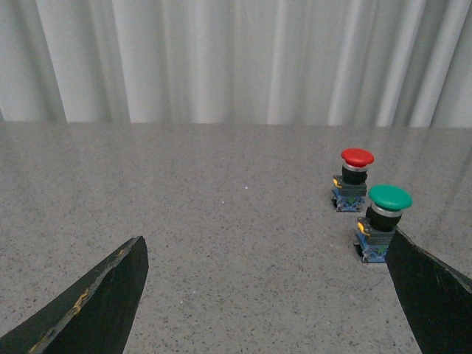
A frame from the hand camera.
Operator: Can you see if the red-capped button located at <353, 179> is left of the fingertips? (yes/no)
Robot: no
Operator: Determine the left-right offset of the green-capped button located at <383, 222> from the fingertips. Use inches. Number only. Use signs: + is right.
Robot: 5.2
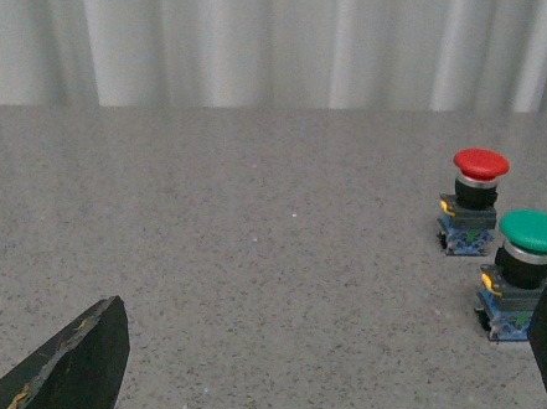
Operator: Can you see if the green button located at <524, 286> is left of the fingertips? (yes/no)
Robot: no
